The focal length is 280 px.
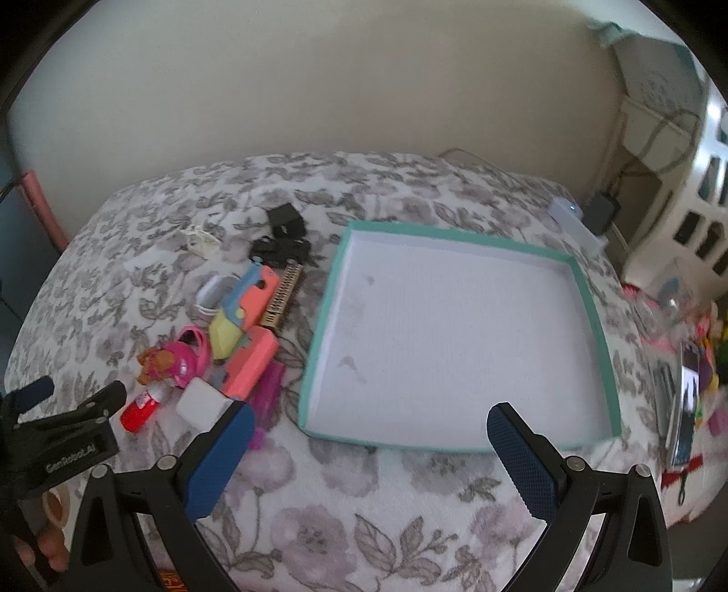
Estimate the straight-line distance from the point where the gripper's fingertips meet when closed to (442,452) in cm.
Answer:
11.9

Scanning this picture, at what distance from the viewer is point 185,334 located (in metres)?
0.252

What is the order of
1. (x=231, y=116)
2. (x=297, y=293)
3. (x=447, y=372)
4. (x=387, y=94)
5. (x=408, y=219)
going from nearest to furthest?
(x=447, y=372), (x=297, y=293), (x=408, y=219), (x=387, y=94), (x=231, y=116)

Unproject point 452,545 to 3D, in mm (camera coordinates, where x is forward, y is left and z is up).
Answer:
(160, -66, -177)

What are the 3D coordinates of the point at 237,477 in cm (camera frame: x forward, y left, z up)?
(19.1, 11.2, -13.3)

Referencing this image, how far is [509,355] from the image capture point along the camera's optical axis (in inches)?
9.79

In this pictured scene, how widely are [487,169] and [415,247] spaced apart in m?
0.311

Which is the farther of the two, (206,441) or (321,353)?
(321,353)

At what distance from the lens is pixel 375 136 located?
19.27 inches

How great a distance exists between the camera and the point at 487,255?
319 mm

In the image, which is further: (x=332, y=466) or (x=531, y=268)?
(x=531, y=268)

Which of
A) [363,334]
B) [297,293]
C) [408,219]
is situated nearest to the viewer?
[363,334]

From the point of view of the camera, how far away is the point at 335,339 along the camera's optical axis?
26.2cm

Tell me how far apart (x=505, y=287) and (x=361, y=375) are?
193mm

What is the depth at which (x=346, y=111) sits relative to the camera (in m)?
0.449

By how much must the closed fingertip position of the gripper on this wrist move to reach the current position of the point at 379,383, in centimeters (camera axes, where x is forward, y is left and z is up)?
(11.0, -0.8, -1.8)

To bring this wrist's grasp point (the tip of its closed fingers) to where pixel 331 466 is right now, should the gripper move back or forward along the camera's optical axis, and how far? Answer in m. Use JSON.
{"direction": "forward", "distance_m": 0.071}

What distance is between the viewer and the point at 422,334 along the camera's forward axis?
0.264m

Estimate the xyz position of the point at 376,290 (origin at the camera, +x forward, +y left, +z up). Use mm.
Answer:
(293, -7, 32)

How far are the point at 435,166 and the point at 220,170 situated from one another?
45.9 centimetres

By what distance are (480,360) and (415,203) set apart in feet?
0.815

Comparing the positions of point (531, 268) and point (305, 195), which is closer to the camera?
point (531, 268)

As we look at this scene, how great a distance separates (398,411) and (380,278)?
0.145 metres

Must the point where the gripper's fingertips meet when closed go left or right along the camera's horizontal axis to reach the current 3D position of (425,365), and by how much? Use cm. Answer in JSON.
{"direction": "right", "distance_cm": 4.9}

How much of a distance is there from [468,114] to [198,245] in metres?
0.541

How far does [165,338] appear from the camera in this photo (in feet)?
0.874

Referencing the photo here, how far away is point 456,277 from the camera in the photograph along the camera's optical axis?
0.991 feet
